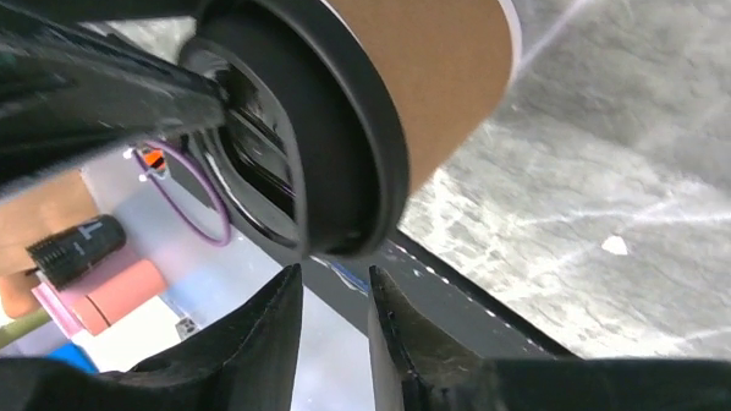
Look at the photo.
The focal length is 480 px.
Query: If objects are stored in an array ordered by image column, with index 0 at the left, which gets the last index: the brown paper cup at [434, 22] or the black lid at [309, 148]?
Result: The brown paper cup
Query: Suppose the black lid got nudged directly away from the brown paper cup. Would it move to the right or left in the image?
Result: Left
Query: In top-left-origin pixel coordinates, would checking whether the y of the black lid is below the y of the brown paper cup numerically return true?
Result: No
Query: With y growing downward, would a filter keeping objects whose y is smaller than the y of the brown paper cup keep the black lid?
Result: No
